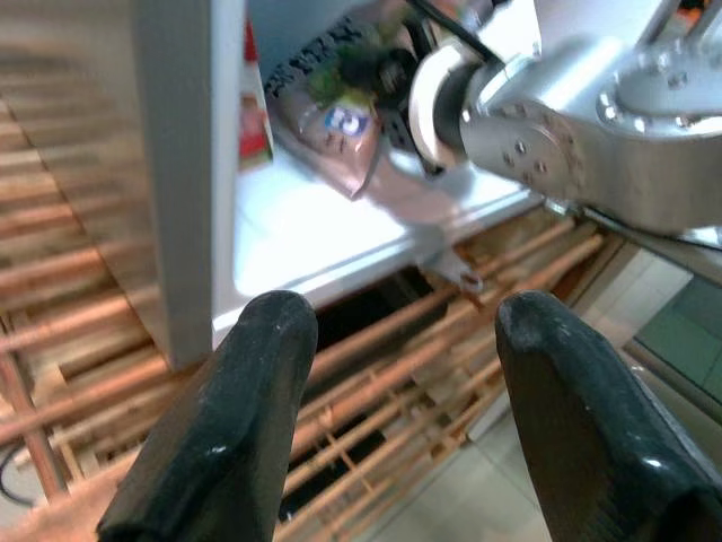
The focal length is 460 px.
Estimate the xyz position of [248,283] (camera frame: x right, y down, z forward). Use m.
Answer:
(-0.060, 0.007, 0.237)

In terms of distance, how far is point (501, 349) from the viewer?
0.100 metres

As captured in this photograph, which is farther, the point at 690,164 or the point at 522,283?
the point at 522,283

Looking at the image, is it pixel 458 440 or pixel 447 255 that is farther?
pixel 458 440

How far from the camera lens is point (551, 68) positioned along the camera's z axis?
0.193 m

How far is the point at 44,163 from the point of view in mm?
296

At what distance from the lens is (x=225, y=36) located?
0.138 meters

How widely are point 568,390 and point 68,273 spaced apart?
0.917ft

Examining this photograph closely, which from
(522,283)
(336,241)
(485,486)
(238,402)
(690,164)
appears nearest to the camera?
(238,402)

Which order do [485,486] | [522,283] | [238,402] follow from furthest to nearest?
[485,486], [522,283], [238,402]

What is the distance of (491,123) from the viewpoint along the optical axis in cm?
21.0

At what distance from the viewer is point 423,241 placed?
1.018 ft

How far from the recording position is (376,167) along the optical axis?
0.328 m

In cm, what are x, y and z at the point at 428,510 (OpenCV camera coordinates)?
(11.9, 44.7, 85.3)

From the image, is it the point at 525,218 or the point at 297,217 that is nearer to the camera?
the point at 297,217

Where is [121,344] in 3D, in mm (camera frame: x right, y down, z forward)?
(-131, 40, 246)

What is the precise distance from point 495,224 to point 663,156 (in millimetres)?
213

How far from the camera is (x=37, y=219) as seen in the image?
0.278 m

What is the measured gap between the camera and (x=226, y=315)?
0.758 ft

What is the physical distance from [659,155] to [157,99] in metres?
0.165

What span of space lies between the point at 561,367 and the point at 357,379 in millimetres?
196

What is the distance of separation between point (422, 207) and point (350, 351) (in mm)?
119
